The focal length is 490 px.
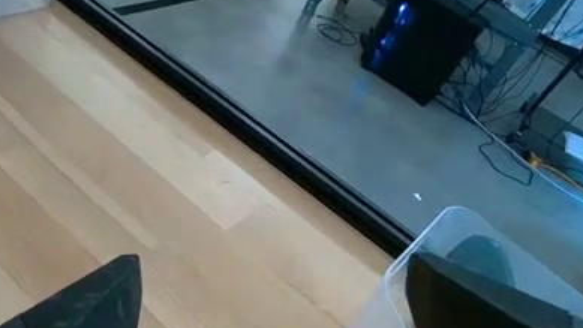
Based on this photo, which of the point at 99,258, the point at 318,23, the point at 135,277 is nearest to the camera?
the point at 135,277

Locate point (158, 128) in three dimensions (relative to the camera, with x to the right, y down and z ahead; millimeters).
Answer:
(-119, -32, 421)

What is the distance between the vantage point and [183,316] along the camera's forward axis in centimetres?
29.4

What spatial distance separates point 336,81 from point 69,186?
246.3 cm

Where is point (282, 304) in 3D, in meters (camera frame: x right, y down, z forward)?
(-0.007, 0.099, 0.334)

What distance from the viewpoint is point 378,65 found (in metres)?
2.991

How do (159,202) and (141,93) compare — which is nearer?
(159,202)

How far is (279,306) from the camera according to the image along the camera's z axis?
1.089 feet

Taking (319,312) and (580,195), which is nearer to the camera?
(319,312)

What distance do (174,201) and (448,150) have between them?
2449 mm

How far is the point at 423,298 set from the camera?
100mm

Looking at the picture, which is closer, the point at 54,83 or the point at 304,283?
the point at 304,283

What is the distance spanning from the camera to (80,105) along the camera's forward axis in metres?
0.400

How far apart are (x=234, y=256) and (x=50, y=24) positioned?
0.316 meters

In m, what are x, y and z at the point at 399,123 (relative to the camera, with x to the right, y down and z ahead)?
(0.552, -0.206, 2.651)

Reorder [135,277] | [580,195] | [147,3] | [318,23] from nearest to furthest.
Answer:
1. [135,277]
2. [147,3]
3. [580,195]
4. [318,23]

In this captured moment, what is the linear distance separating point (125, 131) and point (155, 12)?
228.9 centimetres

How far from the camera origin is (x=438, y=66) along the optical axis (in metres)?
2.907

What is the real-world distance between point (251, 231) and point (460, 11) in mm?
2690

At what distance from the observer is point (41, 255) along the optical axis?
0.923 feet

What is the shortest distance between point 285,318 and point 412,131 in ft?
7.960

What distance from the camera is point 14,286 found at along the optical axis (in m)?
0.259

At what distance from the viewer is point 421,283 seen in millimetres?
101
